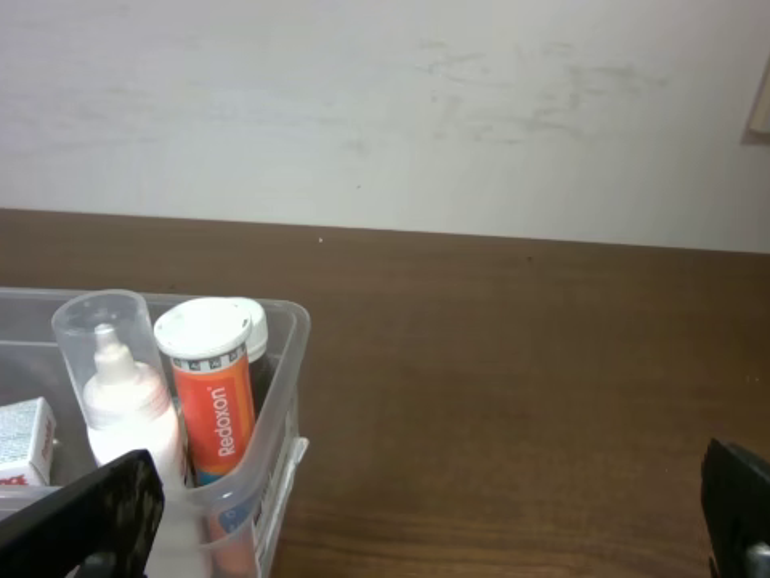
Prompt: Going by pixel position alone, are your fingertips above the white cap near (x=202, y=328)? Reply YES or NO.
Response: NO.

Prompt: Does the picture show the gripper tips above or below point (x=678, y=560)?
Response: In the picture, the gripper tips are above point (x=678, y=560).

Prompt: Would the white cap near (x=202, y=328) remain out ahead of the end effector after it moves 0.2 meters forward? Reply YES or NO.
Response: NO

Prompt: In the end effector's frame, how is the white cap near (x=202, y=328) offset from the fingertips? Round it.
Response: You'd move 0.08 meters to the left, 0.02 meters down and 0.10 meters forward.

